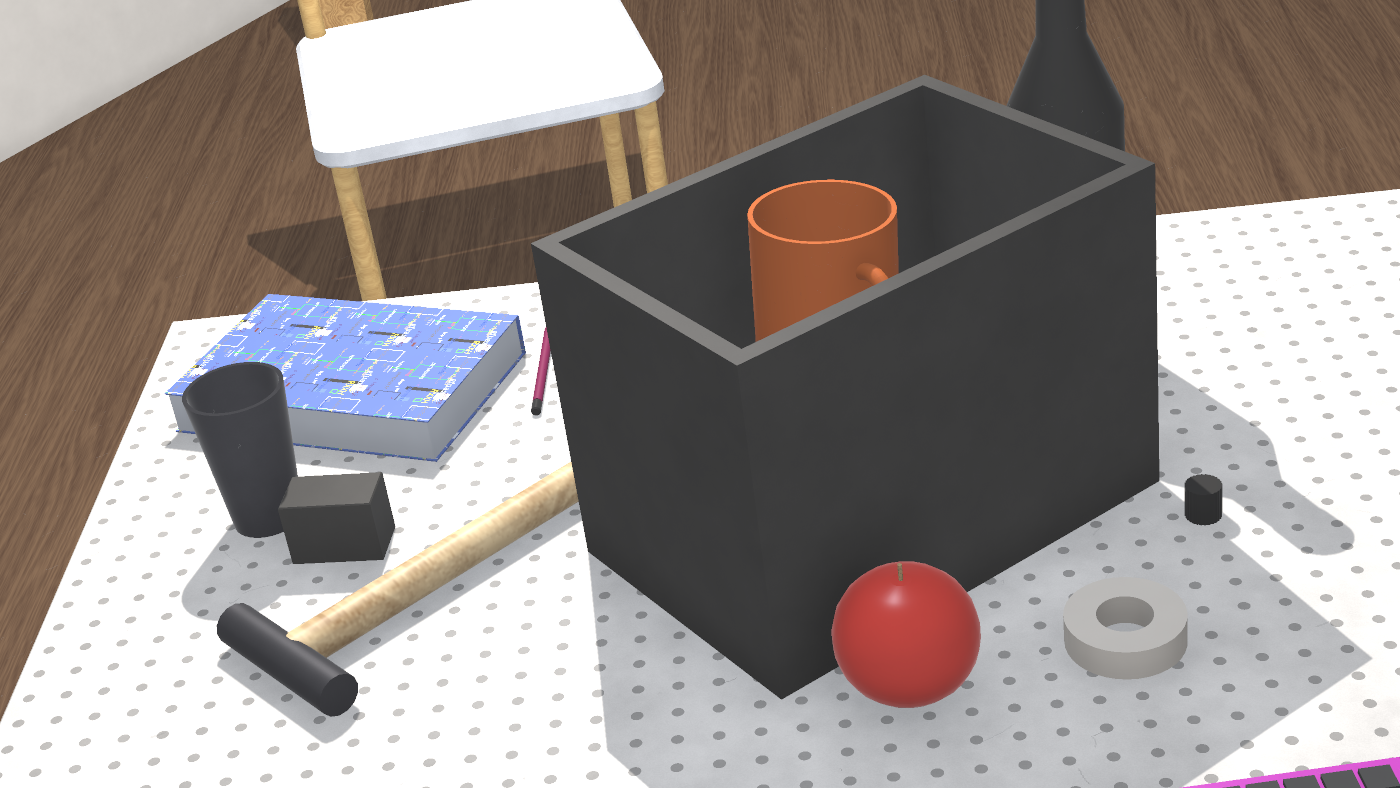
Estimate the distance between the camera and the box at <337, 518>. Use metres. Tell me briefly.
1.35 metres.
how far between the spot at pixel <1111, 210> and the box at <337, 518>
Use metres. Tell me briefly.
Just about 0.52 metres.
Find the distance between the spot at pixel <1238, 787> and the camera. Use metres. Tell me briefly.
It's 1.07 metres away.
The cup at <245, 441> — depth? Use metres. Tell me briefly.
It's roughly 1.36 metres from the lens.
